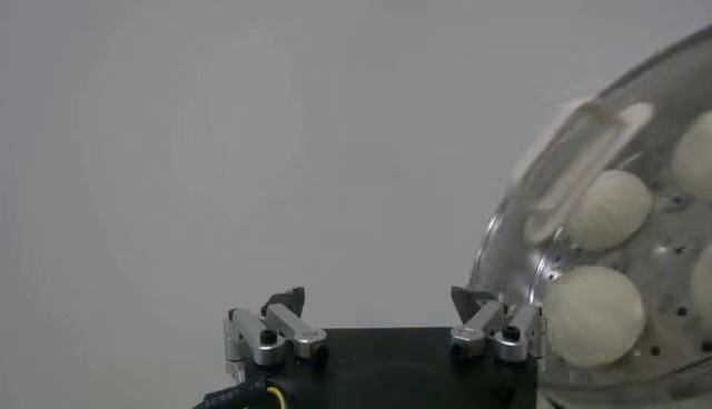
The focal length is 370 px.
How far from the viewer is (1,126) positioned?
56.1 cm

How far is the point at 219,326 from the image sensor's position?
62.7cm

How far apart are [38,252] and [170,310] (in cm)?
23.8

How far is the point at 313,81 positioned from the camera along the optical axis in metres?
0.547

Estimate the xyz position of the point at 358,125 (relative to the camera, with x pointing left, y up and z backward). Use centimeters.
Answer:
(0.1, 12.6, -55.6)

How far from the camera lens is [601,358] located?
258mm

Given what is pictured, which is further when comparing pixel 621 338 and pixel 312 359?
pixel 621 338

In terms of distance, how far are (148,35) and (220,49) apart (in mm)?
109

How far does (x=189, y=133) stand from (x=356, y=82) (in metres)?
0.269

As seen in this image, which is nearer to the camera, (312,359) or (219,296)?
(312,359)

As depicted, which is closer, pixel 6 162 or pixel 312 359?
pixel 312 359

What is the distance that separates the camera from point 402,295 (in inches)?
23.81

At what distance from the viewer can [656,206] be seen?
1.015 feet

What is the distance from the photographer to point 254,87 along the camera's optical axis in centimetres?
54.9

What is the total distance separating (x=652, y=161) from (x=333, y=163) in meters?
0.391

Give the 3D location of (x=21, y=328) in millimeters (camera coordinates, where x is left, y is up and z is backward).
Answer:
(592, -211, -635)

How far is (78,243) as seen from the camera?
0.603 meters
